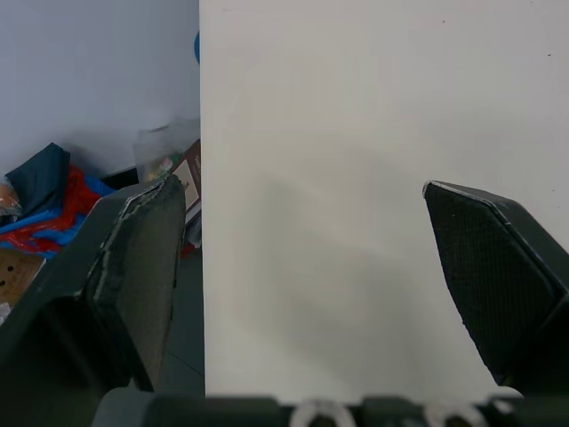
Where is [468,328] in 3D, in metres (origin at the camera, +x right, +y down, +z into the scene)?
(0.042, 0.027, 0.080)

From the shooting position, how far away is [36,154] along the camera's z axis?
80.6 centimetres

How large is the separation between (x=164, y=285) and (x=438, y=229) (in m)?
0.071

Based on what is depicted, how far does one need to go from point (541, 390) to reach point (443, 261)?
1.47 inches

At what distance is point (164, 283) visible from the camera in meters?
0.077

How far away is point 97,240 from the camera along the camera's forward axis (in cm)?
6.0

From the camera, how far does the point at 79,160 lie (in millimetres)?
846

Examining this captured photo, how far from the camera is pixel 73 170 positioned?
808 millimetres

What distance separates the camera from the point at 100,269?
0.185ft

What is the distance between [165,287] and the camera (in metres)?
0.078

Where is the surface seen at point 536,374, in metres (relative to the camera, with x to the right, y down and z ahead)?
(0.044, 0.029, 0.061)

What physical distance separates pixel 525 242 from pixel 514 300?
11 mm

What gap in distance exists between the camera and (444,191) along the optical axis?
0.292 feet

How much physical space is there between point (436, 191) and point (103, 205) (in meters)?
0.081

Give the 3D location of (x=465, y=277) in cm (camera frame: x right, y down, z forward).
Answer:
(4.2, 1.5, 8.0)

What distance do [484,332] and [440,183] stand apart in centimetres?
3.9

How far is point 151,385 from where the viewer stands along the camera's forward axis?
0.067 m
